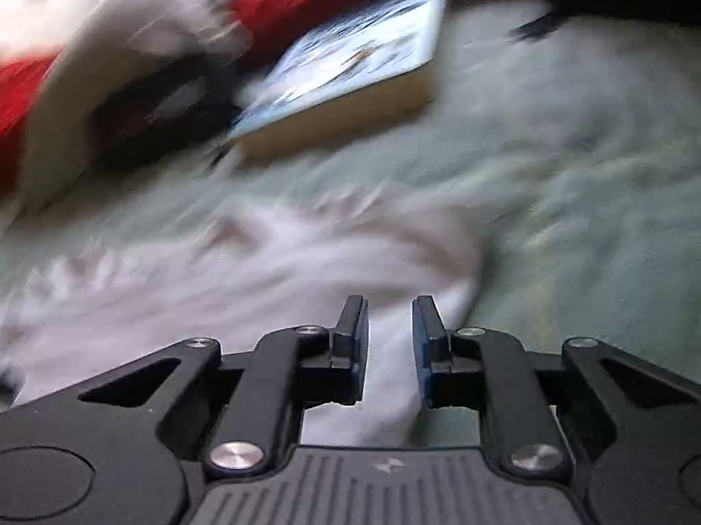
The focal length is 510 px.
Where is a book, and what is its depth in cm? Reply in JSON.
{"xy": [362, 72], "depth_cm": 39.0}
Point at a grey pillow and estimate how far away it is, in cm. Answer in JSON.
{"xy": [168, 10], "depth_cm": 57.8}
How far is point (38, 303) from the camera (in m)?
0.345
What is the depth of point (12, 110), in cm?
84.2
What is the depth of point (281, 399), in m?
0.071
